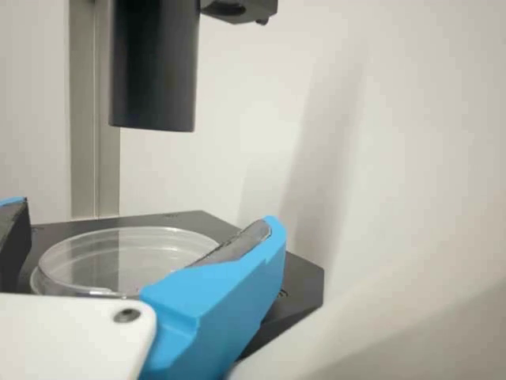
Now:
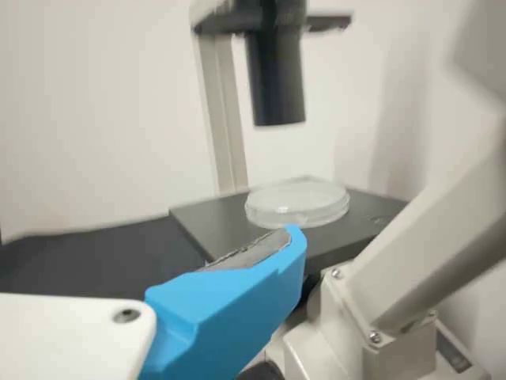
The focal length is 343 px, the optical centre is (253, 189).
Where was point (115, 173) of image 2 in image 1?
out of view
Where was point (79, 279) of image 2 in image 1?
out of view
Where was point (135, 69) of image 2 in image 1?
out of view
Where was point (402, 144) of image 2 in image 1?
[327, 141]
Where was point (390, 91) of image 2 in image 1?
[322, 70]
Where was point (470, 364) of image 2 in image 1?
out of view
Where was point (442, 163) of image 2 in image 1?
[371, 172]
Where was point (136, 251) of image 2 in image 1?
out of view
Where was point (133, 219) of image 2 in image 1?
out of view
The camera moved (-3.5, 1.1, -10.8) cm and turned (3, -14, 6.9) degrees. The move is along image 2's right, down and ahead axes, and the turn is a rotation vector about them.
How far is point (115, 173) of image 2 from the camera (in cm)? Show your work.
In image 1: out of view, so can't triangulate
Depth ≈ 96.6 cm
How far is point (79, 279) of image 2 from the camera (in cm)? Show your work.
In image 1: out of view, so can't triangulate
Depth ≈ 72.3 cm
